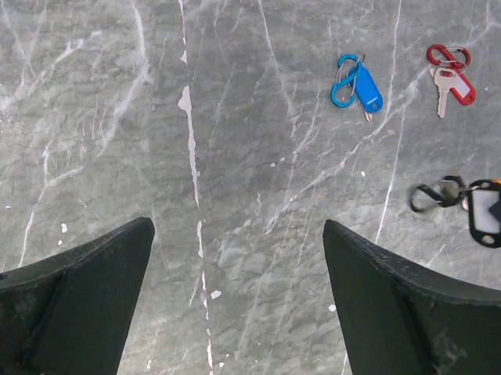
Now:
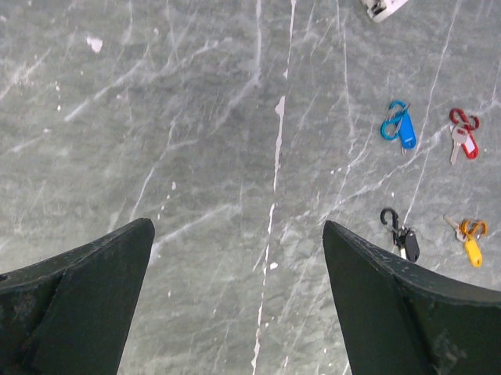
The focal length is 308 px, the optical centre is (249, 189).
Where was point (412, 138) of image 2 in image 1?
[377, 97]
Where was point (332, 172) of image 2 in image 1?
[272, 164]
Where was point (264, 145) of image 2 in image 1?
[172, 153]
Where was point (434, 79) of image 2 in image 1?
[395, 14]
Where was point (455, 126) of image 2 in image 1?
[436, 68]
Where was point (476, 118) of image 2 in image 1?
[465, 51]
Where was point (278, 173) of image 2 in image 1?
[198, 183]
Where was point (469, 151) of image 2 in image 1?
[462, 96]
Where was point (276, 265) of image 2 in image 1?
[219, 292]
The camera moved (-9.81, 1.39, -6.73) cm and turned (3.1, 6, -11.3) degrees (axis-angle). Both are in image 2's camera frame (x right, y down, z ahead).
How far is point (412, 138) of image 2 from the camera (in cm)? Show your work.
In image 1: (377, 97)
Lens distortion: small
With the camera's turn undone = (377, 97) rotated by (-3.1, -6, 11.3) degrees = (352, 140)
Disparity in x = 352 - 412 = -60 px
Pixels from centre = 352 - 249 = 103 px
Depth = (focal length * move right - pixels from centre * move ahead) / disparity = (308 * (-9.81) - 103 * (-6.73)) / (-60) = (-3021.48 - (-693.19)) / (-60) = -2328.29 / (-60) = 38.8 cm
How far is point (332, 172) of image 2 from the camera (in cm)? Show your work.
In image 1: (272, 164)
Lens distortion: small
With the camera's turn undone = (272, 164) rotated by (-3.1, -6, 11.3) degrees = (243, 182)
Disparity in x = 243 - 332 = -89 px
Pixels from centre = 243 - 249 = -6 px
Depth = (focal length * move right - pixels from centre * move ahead) / disparity = (308 * (-9.81) - (-6) * (-6.73)) / (-89) = (-3021.48 - 40.38) / (-89) = -3061.86 / (-89) = 34.4 cm
